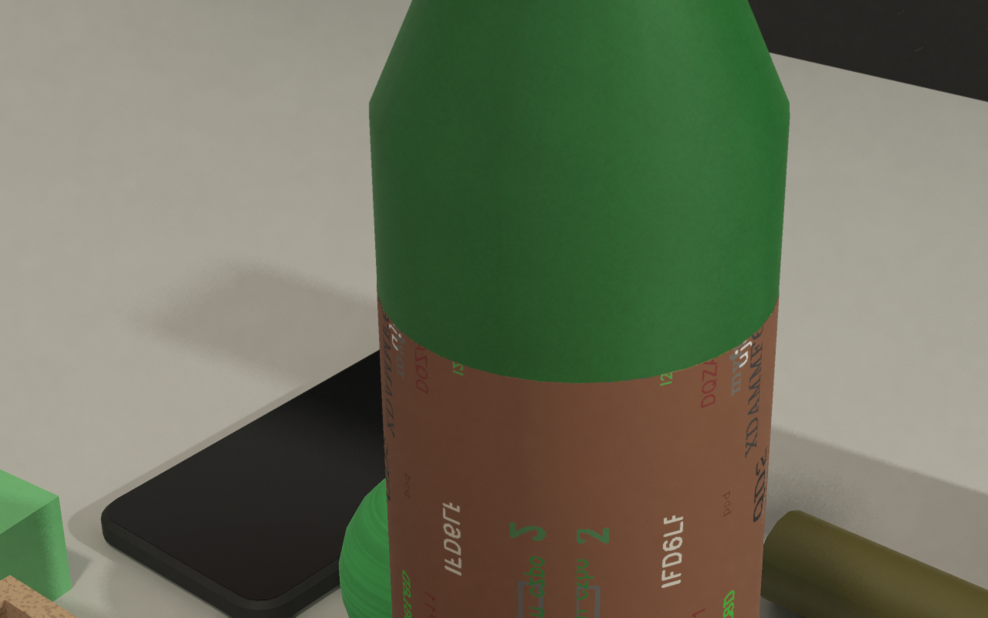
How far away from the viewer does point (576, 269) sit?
34.7 centimetres

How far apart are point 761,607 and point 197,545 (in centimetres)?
15.2

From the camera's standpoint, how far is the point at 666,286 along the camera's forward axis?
35.2cm

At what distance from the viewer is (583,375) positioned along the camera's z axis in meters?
0.357

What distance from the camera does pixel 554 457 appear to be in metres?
0.366

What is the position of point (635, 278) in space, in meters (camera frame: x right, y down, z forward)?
(0.024, -0.005, 0.349)

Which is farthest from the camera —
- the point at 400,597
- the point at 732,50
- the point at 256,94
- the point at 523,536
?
the point at 256,94

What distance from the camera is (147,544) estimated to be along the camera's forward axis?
559mm

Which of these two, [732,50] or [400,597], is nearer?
[732,50]

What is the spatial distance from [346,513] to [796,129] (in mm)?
309

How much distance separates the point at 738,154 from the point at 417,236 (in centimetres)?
5.7

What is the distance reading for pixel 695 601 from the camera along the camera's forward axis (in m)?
0.390

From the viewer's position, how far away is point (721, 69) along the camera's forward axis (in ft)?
1.138

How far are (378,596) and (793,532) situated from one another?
11.2 cm

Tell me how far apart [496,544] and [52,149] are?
1.519 feet

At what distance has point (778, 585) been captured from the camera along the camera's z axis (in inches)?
20.86

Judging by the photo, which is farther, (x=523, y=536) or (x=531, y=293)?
(x=523, y=536)

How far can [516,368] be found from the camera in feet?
1.177

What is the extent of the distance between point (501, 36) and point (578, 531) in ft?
0.303

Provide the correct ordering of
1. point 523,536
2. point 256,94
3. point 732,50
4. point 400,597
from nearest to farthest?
1. point 732,50
2. point 523,536
3. point 400,597
4. point 256,94

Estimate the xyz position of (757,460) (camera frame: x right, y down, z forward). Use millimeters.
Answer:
(50, 29, 391)

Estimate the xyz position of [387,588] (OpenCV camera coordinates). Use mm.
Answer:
(-25, 66, 489)
